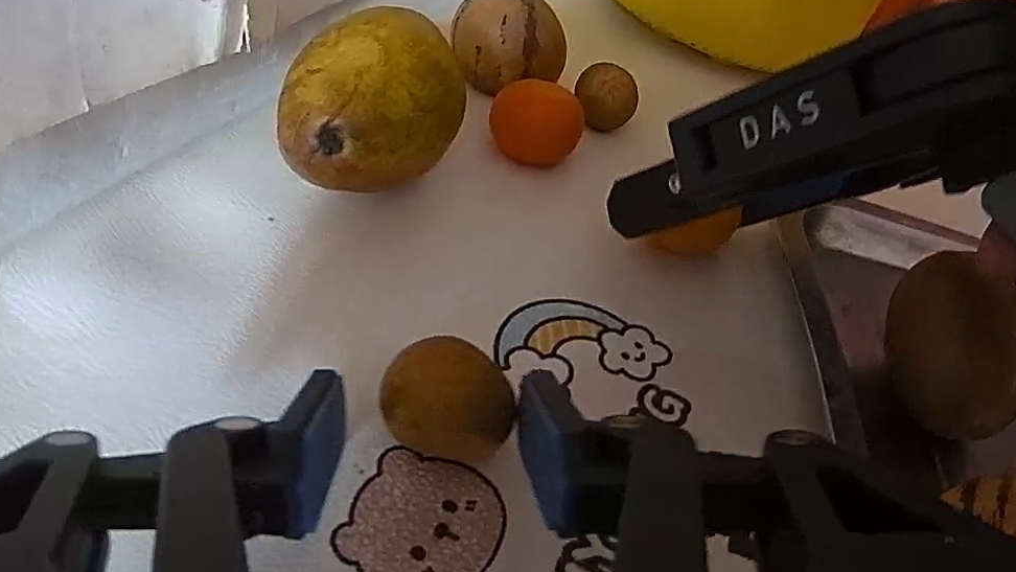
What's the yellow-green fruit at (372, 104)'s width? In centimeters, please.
5.8
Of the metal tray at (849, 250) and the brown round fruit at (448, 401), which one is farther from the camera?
metal tray
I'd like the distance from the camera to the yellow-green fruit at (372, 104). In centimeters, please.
21.2
